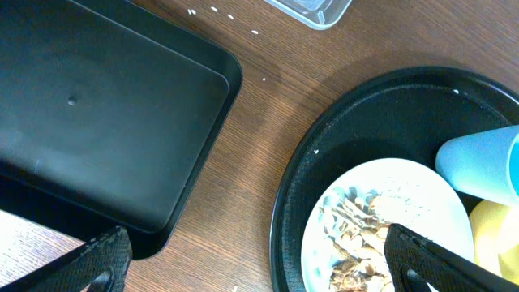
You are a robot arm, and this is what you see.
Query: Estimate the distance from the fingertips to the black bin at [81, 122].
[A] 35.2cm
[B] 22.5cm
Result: [B] 22.5cm
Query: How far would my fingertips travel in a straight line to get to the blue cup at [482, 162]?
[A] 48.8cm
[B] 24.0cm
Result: [B] 24.0cm
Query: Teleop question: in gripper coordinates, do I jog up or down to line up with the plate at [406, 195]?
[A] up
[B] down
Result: [B] down
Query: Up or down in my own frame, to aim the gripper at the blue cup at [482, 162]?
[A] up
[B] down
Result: [B] down
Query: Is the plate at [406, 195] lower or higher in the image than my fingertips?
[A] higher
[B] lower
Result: [A] higher
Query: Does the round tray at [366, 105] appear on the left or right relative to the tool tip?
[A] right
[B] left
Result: [A] right
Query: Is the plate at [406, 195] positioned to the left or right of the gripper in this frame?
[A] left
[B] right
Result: [B] right
